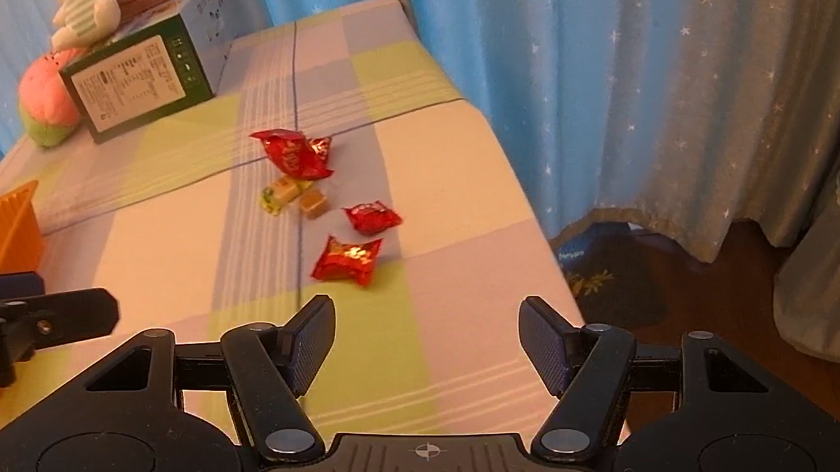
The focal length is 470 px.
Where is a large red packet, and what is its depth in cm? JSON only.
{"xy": [293, 151], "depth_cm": 37.6}
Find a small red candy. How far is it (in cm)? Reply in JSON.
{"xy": [372, 217], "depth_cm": 34.0}
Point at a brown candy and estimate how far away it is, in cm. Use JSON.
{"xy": [314, 203], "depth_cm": 36.8}
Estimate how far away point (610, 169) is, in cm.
109.1
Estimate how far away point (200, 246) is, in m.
0.369
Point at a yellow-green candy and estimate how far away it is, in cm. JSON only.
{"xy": [281, 193], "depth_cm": 38.6}
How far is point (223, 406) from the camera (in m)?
0.242
